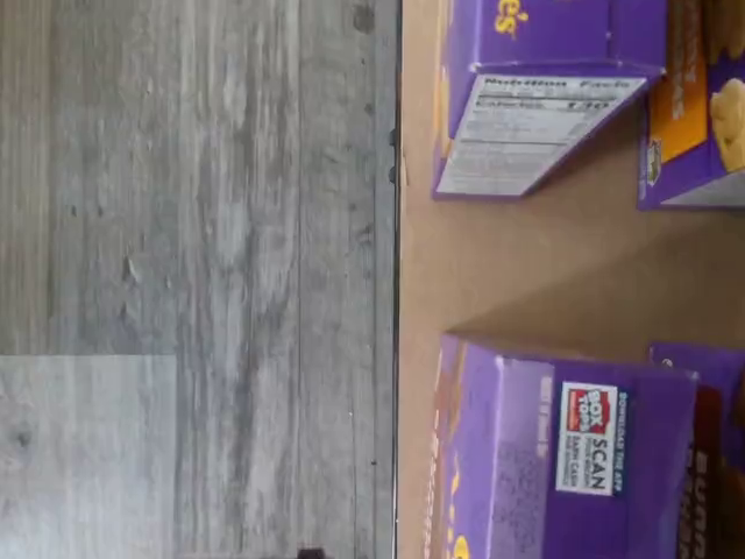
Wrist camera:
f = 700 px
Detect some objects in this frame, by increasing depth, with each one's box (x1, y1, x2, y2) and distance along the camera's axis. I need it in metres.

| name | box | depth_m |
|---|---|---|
| purple snack box | [424, 335, 697, 559] | 0.161 |
| purple snack box | [433, 0, 667, 199] | 0.177 |
| purple snack box | [650, 342, 745, 472] | 0.277 |
| purple snack box | [638, 0, 745, 210] | 0.294 |

